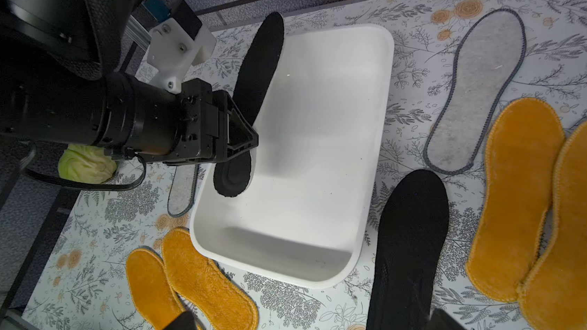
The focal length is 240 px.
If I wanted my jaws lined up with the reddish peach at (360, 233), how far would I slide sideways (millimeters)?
I can't find the reddish peach in this picture.

